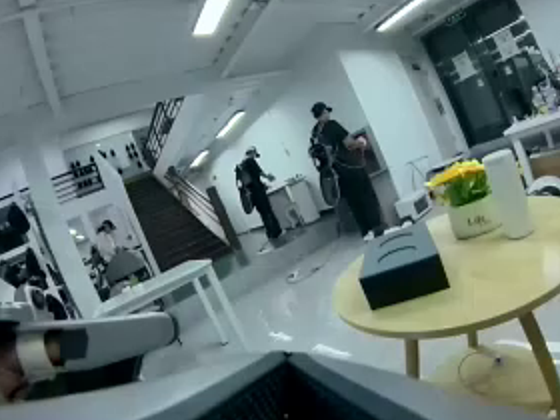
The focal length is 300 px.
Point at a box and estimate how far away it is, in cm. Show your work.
Location: (403, 273)
Edge pixels: (360, 278), (438, 252)
Apparent span = √((438 − 360)² + (278 − 252)²) = 82 px
Physical span ≈ 14.4 cm
Distance = focal length × physical span ÷ apparent span = 300 × 14.4 ÷ 82 = 52.7 cm
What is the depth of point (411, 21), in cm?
433.0
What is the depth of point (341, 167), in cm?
332.2
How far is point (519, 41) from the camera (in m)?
3.651
